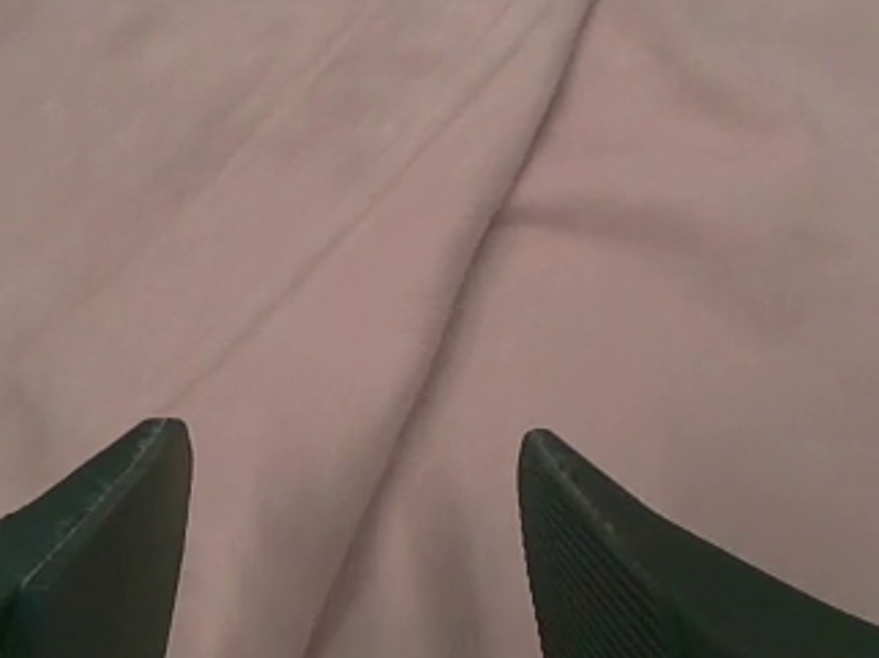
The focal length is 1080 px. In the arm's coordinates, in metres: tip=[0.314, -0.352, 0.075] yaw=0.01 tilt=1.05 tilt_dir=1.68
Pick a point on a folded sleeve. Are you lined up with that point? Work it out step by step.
Folded sleeve: at (459, 36)
Spot straight below the gripper: (397, 461)
Gap right in the picture: about 0.013 m
Gap up in the picture: about 0.085 m
Picture right, in the arm's axes = (cos(yaw), sin(yaw)) = (cos(0.01), sin(0.01)) = (1.000, 0.010)
Picture up, in the arm's axes = (-sin(yaw), cos(yaw)) = (-0.010, 1.000)
Move = gap right * picture right + gap up * picture up = 0.013 * (1.000, 0.010) + 0.085 * (-0.010, 1.000) = (0.012, 0.085) m
New position = tip + move = (0.314, -0.352) + (0.012, 0.085) = (0.326, -0.267) m
Length of the move = sqrt(0.012^2 + 0.085^2) = 0.086 m
Lined up (within 0.02 m)? 0.086 >= 0.02, so no
